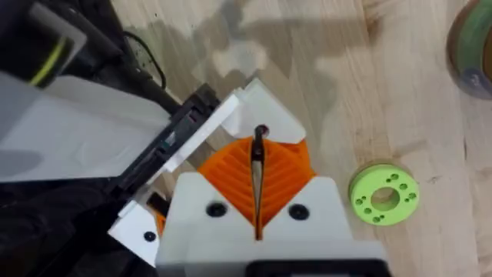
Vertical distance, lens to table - 36.4 cm
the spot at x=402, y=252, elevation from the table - 0.0 cm
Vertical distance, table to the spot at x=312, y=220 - 28.4 cm
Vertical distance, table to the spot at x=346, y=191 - 0.0 cm
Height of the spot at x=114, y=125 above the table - 22.8 cm
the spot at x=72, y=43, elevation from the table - 26.8 cm
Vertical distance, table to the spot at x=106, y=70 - 17.9 cm
